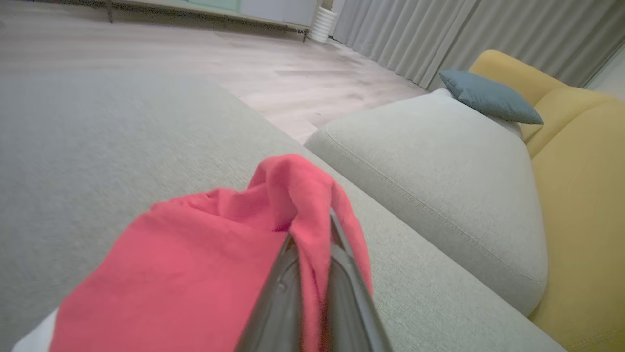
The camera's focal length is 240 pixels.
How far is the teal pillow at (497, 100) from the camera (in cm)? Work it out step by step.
True size ≈ 54.2 cm
Edges: (442, 81), (539, 115)
Size in the image = √((539 − 442)² + (115 − 81)²) = 103 px
Depth = focal length × true size / size in the image = 240 × 54.2 / 103 = 126.3 cm
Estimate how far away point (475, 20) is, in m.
2.667
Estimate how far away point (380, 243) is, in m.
0.271
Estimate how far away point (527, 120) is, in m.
1.240
